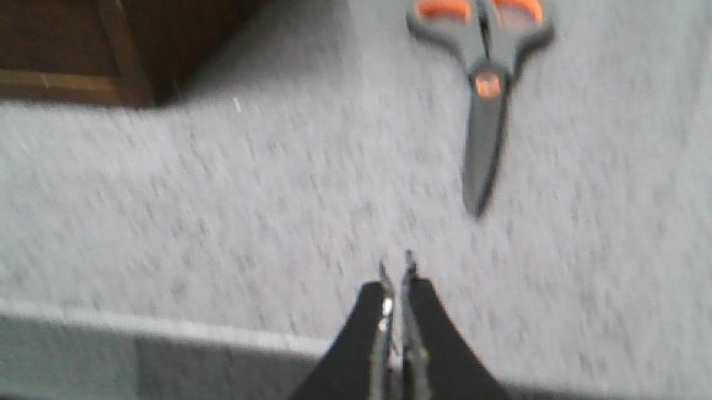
estimated depth of the scissors at column 475, row 31 (centimeters): 32
the scissors at column 475, row 31 lateral offset from jaws (centimeters): 4 to the right
Fingers up or down in cam image for the scissors at column 475, row 31: up
